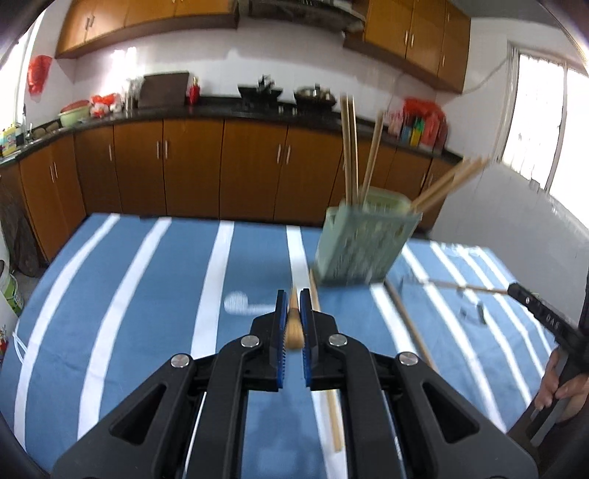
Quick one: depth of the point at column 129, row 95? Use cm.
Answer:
~117.0 centimeters
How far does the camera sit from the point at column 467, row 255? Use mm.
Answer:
~541 millimeters
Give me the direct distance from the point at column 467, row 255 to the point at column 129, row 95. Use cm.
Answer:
~228.7 centimeters
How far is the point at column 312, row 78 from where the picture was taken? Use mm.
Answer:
~1528 millimeters
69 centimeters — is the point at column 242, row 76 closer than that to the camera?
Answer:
no
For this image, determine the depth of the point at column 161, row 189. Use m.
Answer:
~1.293 meters
